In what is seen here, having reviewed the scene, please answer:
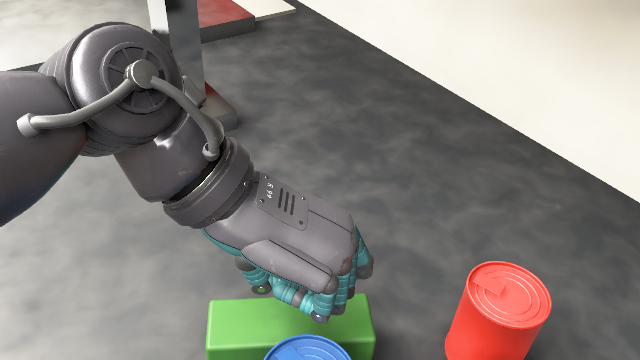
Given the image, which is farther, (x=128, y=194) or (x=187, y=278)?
(x=128, y=194)

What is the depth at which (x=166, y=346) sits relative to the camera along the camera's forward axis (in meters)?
0.47

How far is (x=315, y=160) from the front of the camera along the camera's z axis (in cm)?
69.7

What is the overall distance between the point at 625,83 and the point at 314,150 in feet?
1.41

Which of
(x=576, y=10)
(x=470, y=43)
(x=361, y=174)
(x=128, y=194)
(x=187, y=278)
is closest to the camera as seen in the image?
(x=187, y=278)

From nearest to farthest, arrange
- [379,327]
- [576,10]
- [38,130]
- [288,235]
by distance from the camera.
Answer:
[38,130]
[288,235]
[379,327]
[576,10]

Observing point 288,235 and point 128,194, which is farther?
point 128,194

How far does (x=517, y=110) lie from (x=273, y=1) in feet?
1.80

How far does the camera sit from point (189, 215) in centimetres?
32.0

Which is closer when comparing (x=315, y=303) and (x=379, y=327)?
(x=315, y=303)

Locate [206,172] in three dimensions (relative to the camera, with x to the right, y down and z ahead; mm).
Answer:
(-68, -5, 316)

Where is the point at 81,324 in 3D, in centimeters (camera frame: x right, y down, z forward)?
(-22.1, 13.4, 48.5)

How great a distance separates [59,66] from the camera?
10.50 inches

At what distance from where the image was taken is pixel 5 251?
0.55 metres

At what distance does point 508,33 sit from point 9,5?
87.8 centimetres

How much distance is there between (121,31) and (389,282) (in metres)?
0.37

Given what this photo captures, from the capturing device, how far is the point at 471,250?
0.58m

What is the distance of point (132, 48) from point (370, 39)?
883 mm

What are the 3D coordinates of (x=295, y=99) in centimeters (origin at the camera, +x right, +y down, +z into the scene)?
(-3.8, -12.5, 81.4)

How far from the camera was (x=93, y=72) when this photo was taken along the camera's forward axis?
0.26 m

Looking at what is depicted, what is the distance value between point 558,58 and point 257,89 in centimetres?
45.7

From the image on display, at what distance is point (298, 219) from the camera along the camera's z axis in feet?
1.15

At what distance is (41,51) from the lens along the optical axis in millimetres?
826
